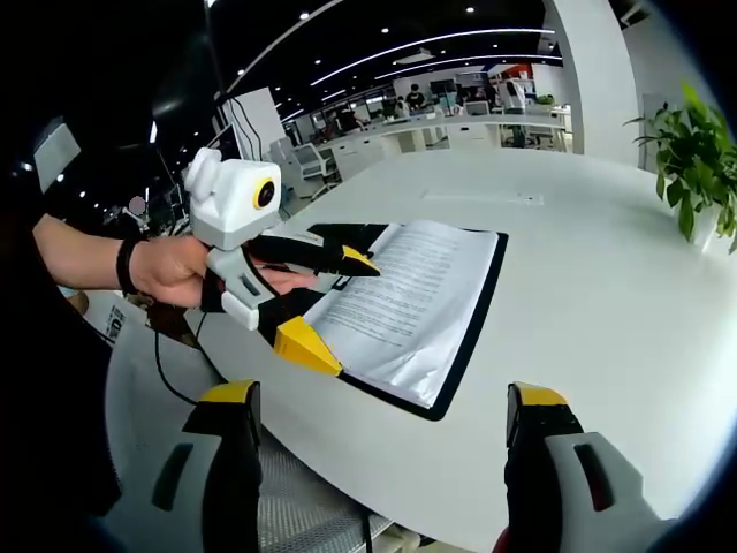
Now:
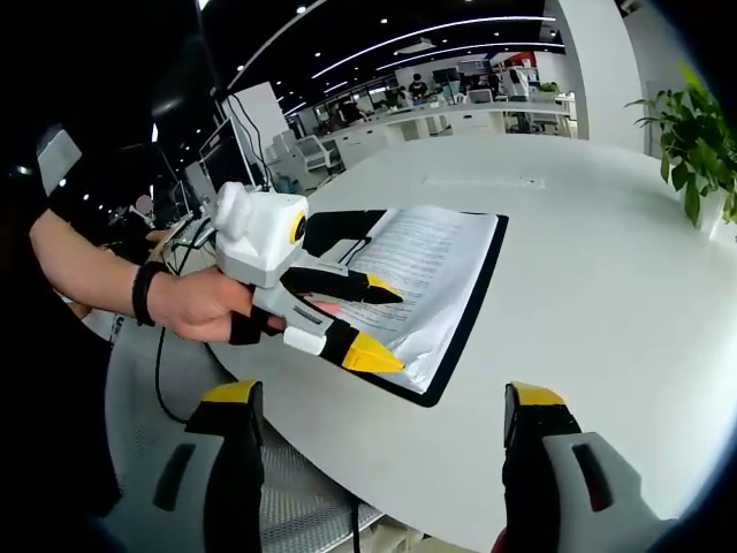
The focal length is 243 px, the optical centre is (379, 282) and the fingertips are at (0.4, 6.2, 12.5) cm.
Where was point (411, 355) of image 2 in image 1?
[420, 372]
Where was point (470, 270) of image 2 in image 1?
[472, 287]
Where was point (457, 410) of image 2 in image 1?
[464, 423]
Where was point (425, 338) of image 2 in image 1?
[432, 355]
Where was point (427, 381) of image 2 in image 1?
[434, 396]
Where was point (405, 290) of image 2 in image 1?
[409, 304]
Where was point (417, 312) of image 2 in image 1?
[422, 327]
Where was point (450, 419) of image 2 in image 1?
[458, 433]
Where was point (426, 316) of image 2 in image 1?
[432, 332]
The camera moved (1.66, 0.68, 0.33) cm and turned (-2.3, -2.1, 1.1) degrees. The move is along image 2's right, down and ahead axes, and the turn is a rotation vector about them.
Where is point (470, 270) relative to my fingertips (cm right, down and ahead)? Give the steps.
Same point in image 1: (472, 287)
Lens distortion: too large to triangulate
Depth by eye ≈ 28.3 cm
Right of the camera ≈ 11.1 cm
Down from the camera ≈ -1.5 cm
Offset = (right, down, depth) - fingertips = (11.1, -1.5, 28.3) - (0.4, 6.2, 12.5) = (10.7, -7.7, 15.8) cm
Between the fingers? no
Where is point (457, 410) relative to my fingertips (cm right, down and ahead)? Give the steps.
Same point in image 1: (464, 423)
Lens distortion: too large to triangulate
Depth by eye ≈ 17.6 cm
Right of the camera ≈ 6.6 cm
Down from the camera ≈ 10.7 cm
Offset = (right, down, depth) - fingertips = (6.6, 10.7, 17.6) - (0.4, 6.2, 12.5) = (6.2, 4.5, 5.1) cm
Between the fingers? no
